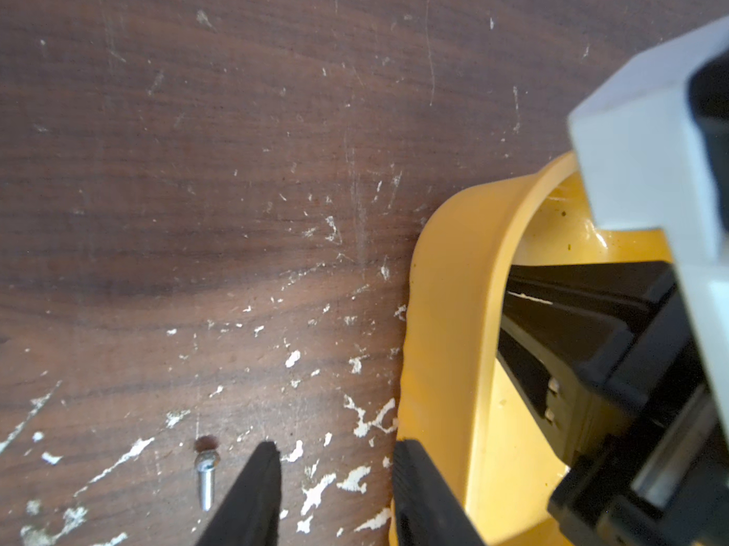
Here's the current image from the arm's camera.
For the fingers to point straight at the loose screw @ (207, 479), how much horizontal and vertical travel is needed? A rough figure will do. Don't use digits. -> left: fifty-three millimetres, down: fifty-six millimetres
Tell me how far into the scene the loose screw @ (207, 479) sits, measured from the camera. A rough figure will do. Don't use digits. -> one hundred forty-eight millimetres
